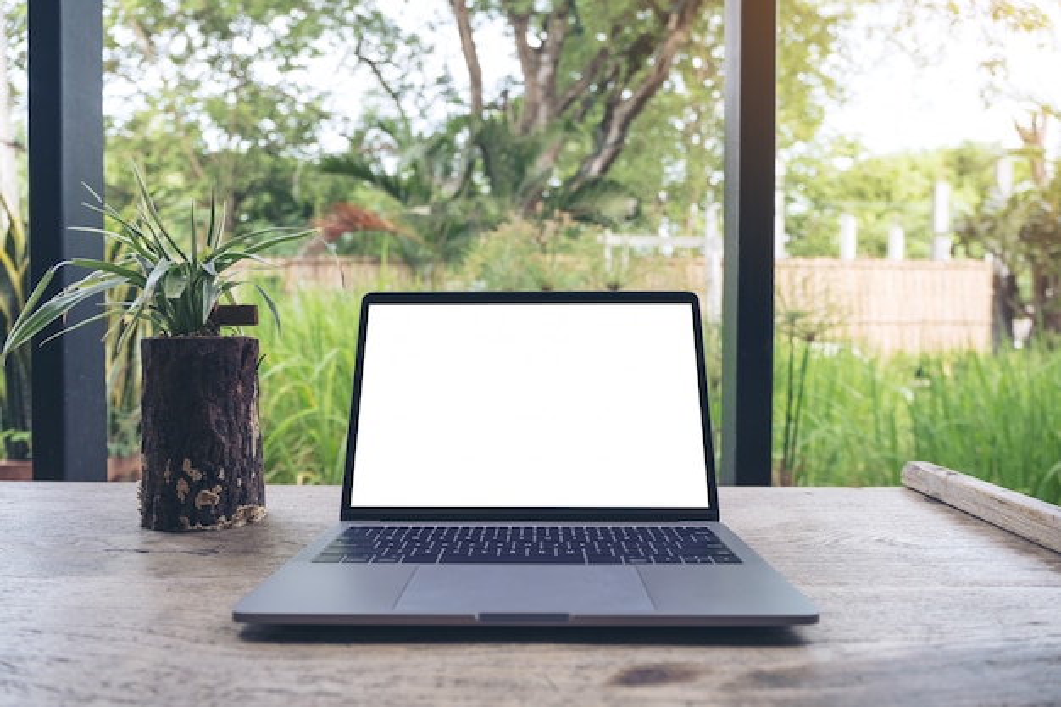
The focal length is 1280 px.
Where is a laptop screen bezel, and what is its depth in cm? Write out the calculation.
Pixel: (531, 512)
Edge pixels: (351, 407), (707, 414)
Size in the image = sqrt((707 - 351)^2 + (414 - 407)^2) = 356 px
True size: about 27.8 cm
Distance from the camera = focal length * true size / size in the image = 1280 * 27.8 / 356 = 100.0 cm
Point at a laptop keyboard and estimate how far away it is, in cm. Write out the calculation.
Pixel: (531, 543)
Edge pixels: (327, 546), (738, 560)
Size in the image = sqrt((738 - 327)^2 + (560 - 546)^2) = 411 px
True size: about 29.7 cm
Distance from the camera = focal length * true size / size in the image = 1280 * 29.7 / 411 = 92.5 cm
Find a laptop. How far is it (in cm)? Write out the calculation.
Pixel: (527, 475)
Edge pixels: (344, 480), (711, 470)
Size in the image = sqrt((711 - 344)^2 + (480 - 470)^2) = 367 px
True size: about 29.0 cm
Distance from the camera = focal length * true size / size in the image = 1280 * 29.0 / 367 = 101.1 cm
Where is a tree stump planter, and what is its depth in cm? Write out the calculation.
Pixel: (200, 433)
Edge pixels: (200, 336), (202, 529)
Size in the image = sqrt((202 - 200)^2 + (529 - 336)^2) = 193 px
True size: about 15.2 cm
Distance from the camera = focal length * true size / size in the image = 1280 * 15.2 / 193 = 100.8 cm
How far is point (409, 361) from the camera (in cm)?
104.4
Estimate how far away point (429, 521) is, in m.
0.997
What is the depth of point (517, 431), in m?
1.031
